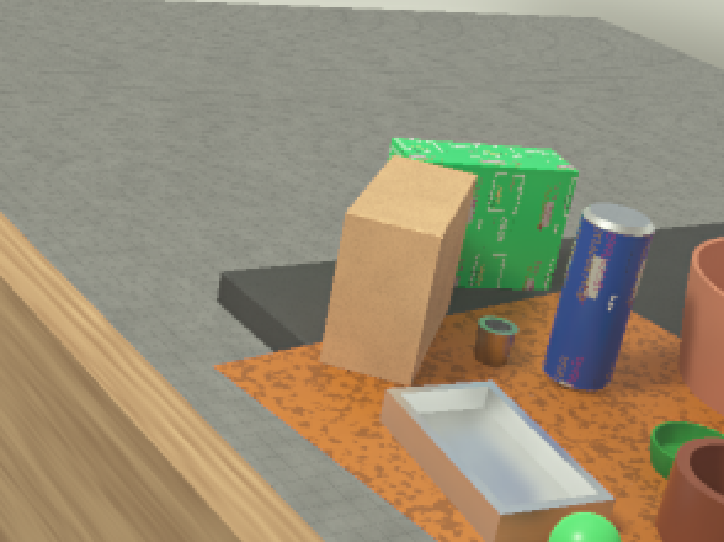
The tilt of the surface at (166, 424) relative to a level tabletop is 0 deg.
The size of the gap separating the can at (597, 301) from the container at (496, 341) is 2.4 centimetres.
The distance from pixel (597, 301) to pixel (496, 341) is 8.4 centimetres.
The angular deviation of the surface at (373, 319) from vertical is 0 deg.
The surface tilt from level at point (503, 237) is 90 deg.
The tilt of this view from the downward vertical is 68 deg.
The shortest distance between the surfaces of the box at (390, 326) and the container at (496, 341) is 3.1 centimetres.
